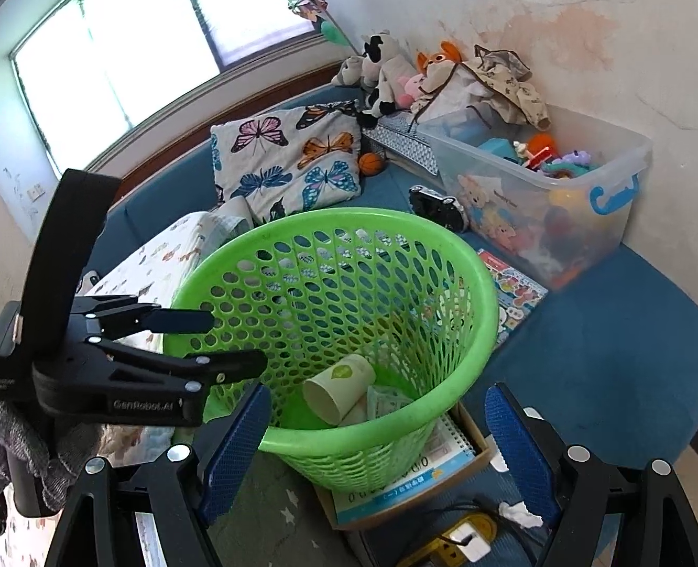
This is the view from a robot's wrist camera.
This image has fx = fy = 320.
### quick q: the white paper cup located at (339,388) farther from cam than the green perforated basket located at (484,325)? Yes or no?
yes

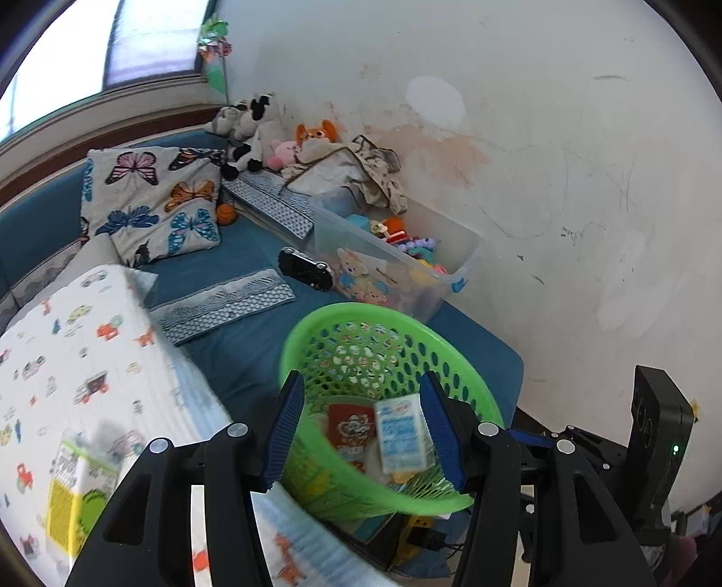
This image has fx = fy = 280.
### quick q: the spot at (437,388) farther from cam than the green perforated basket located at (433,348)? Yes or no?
no

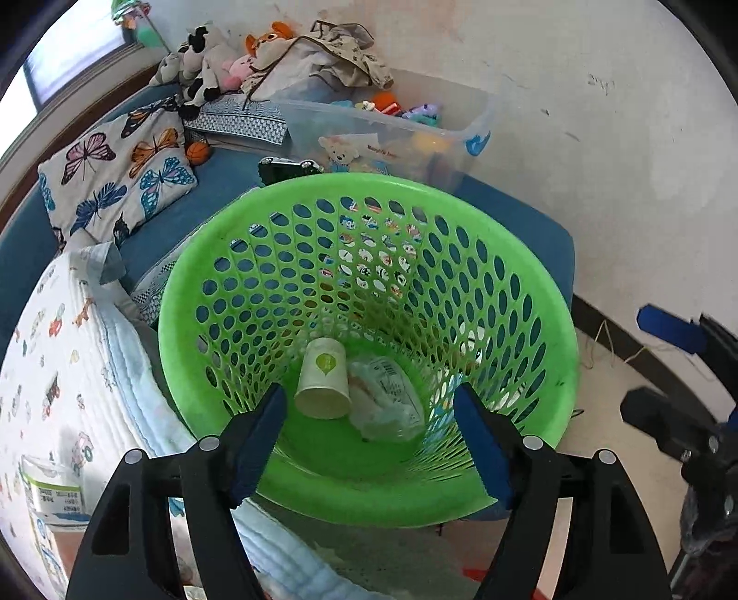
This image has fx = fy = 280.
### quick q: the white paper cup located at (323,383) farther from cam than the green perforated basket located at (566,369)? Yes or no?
yes

